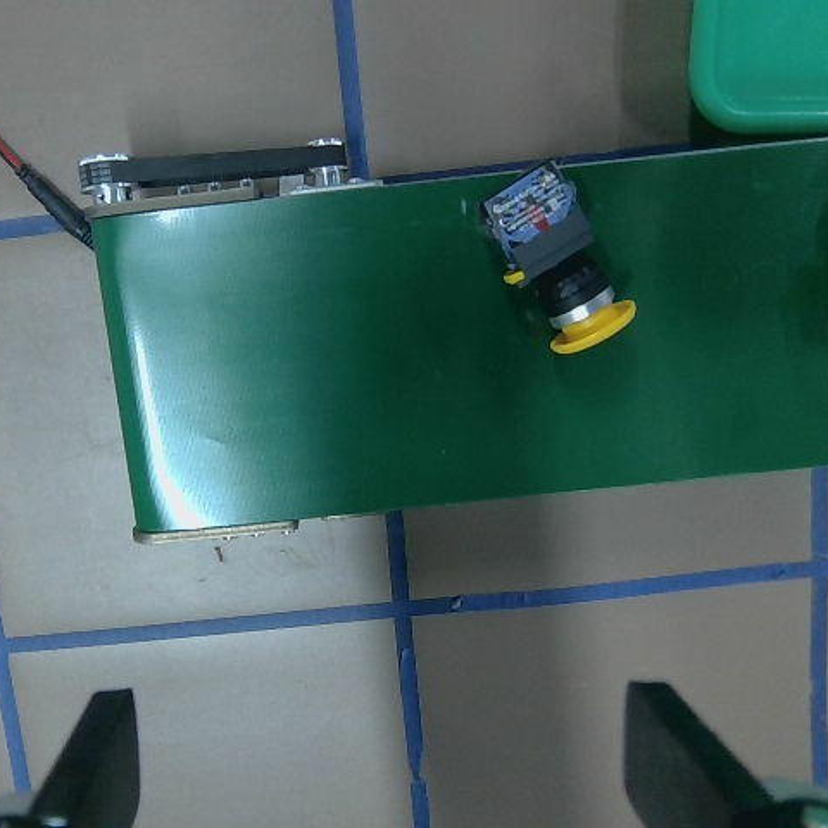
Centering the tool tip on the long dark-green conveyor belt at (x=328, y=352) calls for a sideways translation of 0.6 cm to the left.
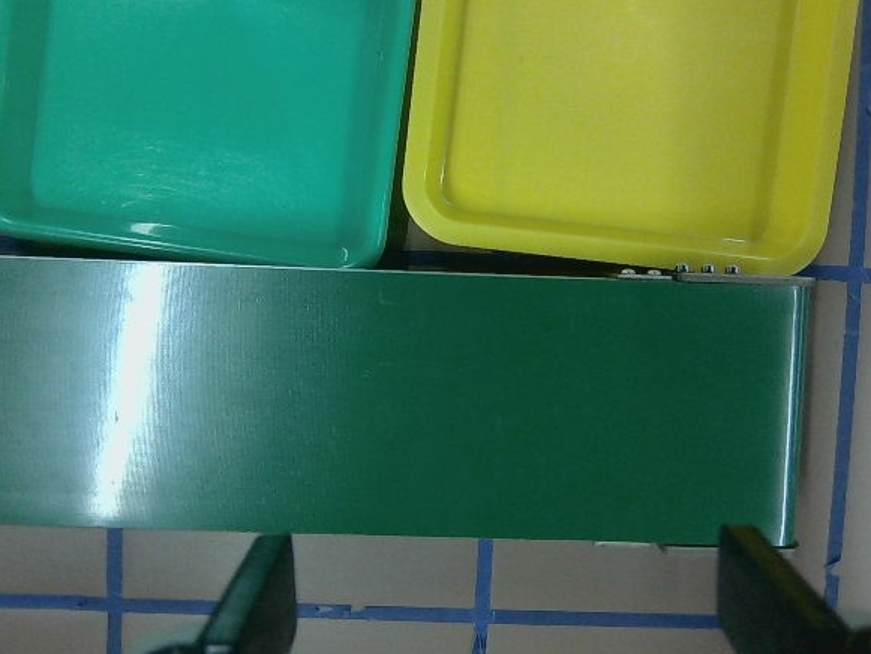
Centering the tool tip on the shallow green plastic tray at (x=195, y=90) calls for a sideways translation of 17.4 cm to the left.
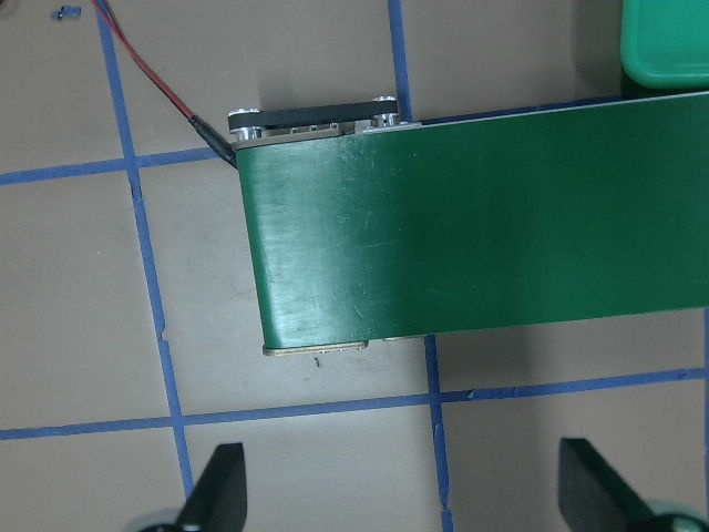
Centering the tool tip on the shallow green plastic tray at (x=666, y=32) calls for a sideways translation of 22.8 cm to the right.
